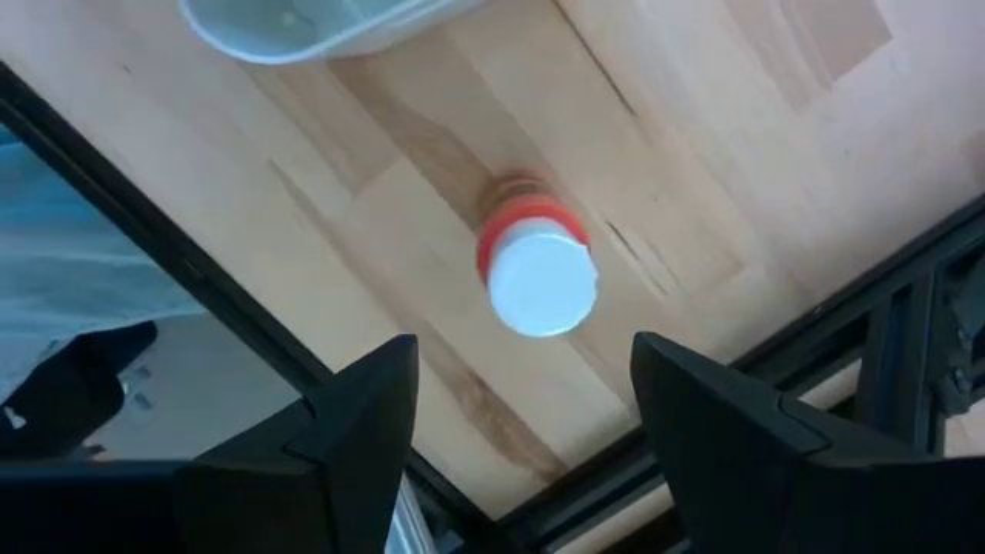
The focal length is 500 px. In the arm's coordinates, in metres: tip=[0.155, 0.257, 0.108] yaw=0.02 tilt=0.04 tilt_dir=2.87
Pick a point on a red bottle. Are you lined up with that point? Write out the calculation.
Red bottle: at (534, 274)
Going straight down, the gripper lands at: (535, 325)
Offset right in the image ≈ -0.001 m
Offset up in the image ≈ 0.013 m
Image right, in the arm's axes = (cos(yaw), sin(yaw)) = (cos(0.02), sin(0.02)) = (1.000, 0.020)
Image up, in the arm's axes = (-sin(yaw), cos(yaw)) = (-0.020, 1.000)
Move = offset right × image right + offset up × image up = -0.001 × (1.000, 0.020) + 0.013 × (-0.020, 1.000) = (-0.001, 0.013) m
Goal = tip + move = (0.155, 0.257) + (-0.001, 0.013) = (0.154, 0.270) m
Distance to move = √((-0.001)² + 0.013²) = 0.013 m
Lined up (within 0.02 m)? 0.013 < 0.02, so yes
